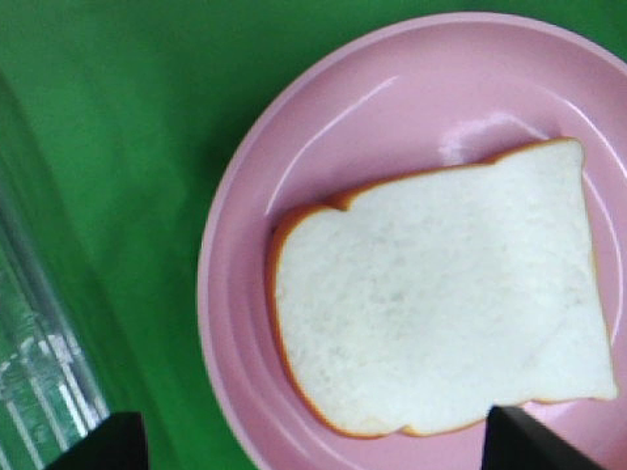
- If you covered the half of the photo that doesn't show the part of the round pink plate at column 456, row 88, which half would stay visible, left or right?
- Right
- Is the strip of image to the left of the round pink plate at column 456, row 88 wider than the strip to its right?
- Yes
